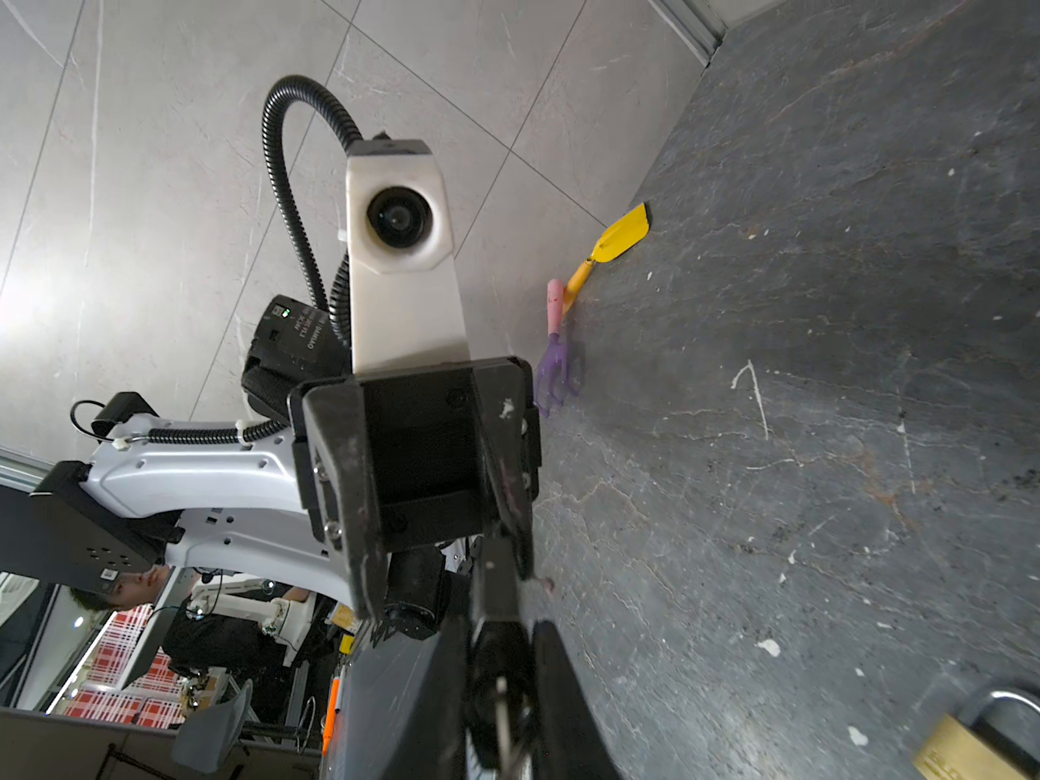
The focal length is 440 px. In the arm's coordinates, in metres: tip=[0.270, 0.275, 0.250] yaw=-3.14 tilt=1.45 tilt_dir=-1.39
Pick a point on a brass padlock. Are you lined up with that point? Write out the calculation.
Brass padlock: at (953, 756)
Going straight down, the gripper lands at: (493, 640)
Gap right in the image ≈ 0.010 m
Gap up in the image ≈ 0.008 m (measured parallel to the ground, though from here the point appears below the landing spot)
Image right, in the arm's axes = (cos(yaw), sin(yaw)) = (cos(-3.14), sin(-3.14)) = (-1.000, -0.002)
Image up, in the arm's axes = (-sin(yaw), cos(yaw)) = (0.002, -1.000)
Move = gap right * image right + gap up * image up = 0.010 * (-1.000, -0.002) + 0.008 * (0.002, -1.000) = (-0.010, -0.008) m
Target = tip + move = (0.270, 0.275) + (-0.010, -0.008) = (0.260, 0.267) m
Distance to move = sqrt((-0.010)^2 + (-0.008)^2) = 0.013 m
Lined up (within 0.02 m)? 0.013 < 0.02, so yes
